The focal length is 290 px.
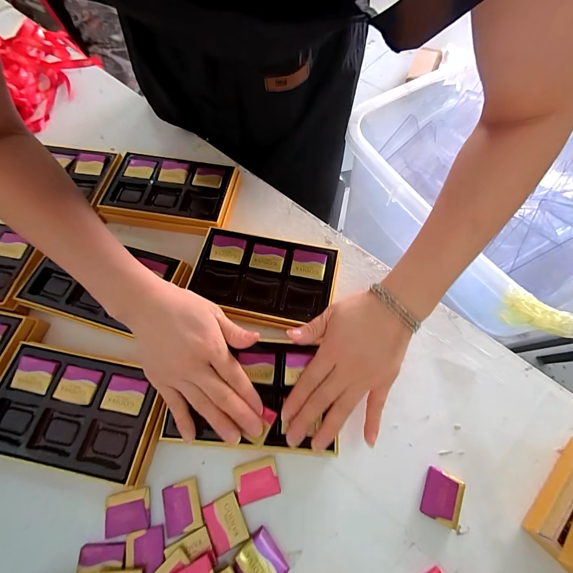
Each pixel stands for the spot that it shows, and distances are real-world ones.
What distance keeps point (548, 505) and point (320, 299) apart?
0.898 feet

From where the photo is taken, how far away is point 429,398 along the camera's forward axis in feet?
1.015

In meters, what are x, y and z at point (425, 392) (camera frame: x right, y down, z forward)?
(0.149, 0.114, 0.311)

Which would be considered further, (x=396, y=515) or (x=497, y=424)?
(x=497, y=424)

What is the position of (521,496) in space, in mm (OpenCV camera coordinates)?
(219, 196, 271)

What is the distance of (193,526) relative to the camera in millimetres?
261

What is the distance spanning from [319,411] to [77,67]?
0.729 metres

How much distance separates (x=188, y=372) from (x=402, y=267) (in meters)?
0.216

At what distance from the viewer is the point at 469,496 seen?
0.879ft

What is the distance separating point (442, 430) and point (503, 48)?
335mm

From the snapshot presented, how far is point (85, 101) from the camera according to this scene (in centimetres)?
52.2

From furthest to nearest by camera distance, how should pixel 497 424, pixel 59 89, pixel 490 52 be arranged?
1. pixel 59 89
2. pixel 497 424
3. pixel 490 52

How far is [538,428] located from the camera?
0.970ft

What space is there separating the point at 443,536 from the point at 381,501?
0.187ft

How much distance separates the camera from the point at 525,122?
0.775 ft

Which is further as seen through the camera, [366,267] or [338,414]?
[366,267]

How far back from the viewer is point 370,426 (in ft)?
0.900

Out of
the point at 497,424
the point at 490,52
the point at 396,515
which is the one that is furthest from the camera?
the point at 497,424

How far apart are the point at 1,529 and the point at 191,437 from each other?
206 mm

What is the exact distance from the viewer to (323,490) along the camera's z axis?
27.6 cm

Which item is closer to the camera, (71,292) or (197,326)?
(197,326)

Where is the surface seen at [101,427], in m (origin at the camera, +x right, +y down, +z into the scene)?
(-0.177, 0.135, 0.278)

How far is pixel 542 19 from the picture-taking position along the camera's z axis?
201mm
